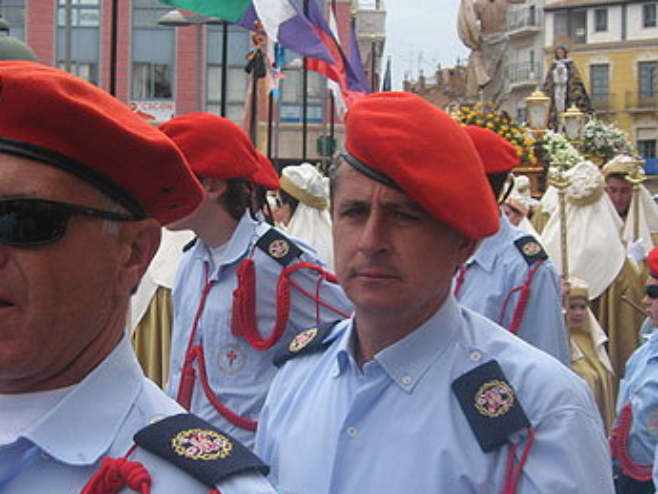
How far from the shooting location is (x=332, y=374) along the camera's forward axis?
3.10 m

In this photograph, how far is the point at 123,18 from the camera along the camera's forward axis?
1750 inches

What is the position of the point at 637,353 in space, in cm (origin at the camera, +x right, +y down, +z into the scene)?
(160, 55, 607)

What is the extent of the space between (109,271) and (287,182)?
25.4ft

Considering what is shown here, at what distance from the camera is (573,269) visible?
925 cm

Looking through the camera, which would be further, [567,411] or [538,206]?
[538,206]

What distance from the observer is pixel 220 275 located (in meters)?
5.51

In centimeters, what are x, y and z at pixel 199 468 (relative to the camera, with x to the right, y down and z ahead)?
(-21, 35, 183)

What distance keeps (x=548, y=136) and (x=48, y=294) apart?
15687 mm

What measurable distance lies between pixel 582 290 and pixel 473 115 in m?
8.55

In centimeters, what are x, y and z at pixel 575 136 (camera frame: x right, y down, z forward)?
(527, -237, 2501)

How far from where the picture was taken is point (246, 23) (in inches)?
454

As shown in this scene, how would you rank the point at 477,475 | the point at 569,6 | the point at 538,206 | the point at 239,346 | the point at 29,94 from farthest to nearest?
the point at 569,6 → the point at 538,206 → the point at 239,346 → the point at 477,475 → the point at 29,94

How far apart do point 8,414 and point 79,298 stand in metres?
0.25

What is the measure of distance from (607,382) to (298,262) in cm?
339

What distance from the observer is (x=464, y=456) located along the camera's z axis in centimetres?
273

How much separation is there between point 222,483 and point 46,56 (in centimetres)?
4465

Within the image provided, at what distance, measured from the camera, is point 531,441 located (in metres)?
2.67

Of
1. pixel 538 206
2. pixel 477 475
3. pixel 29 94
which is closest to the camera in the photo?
pixel 29 94

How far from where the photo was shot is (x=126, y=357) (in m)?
2.08

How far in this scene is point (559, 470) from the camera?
2.63m

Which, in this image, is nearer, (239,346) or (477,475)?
(477,475)

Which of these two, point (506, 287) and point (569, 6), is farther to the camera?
point (569, 6)
